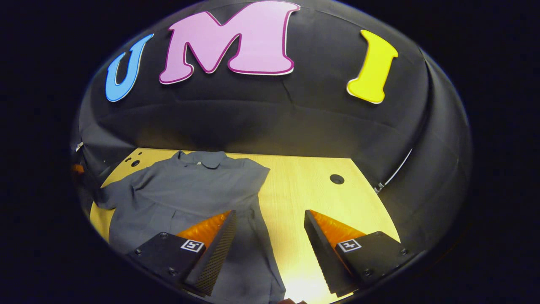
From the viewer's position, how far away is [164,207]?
0.25 m

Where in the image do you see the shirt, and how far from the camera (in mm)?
(185, 190), 316 mm

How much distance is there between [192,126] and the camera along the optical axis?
1.253 ft

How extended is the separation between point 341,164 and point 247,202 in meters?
0.40

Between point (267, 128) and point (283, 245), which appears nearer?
point (283, 245)

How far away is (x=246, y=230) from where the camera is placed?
244mm

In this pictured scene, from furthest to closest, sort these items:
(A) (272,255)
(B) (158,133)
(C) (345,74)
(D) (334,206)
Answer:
1. (B) (158,133)
2. (D) (334,206)
3. (C) (345,74)
4. (A) (272,255)

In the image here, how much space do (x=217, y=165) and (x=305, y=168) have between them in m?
0.30

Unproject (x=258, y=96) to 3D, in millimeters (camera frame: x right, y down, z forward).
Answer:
(-31, -168, 313)

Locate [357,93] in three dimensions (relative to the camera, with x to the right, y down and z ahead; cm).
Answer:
(24.3, -19.8, 28.4)

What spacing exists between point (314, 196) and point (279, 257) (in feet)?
0.70

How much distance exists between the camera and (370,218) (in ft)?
0.87

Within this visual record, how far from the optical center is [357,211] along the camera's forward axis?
29.2 cm

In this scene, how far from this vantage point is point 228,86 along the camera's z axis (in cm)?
28.1

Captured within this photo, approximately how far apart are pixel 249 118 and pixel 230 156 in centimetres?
20.0

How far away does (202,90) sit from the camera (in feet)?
0.93

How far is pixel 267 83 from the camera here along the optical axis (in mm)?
282

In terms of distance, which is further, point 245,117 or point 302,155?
point 302,155
